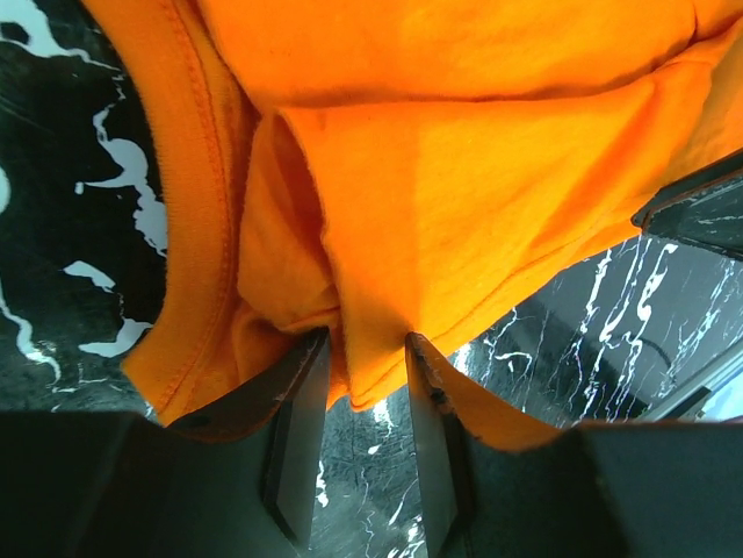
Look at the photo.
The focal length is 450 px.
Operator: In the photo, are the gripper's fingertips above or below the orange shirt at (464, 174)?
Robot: Below
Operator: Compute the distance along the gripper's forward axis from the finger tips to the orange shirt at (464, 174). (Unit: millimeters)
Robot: About 30 mm
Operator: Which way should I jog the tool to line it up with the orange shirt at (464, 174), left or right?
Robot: Right
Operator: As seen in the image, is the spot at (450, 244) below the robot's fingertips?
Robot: No
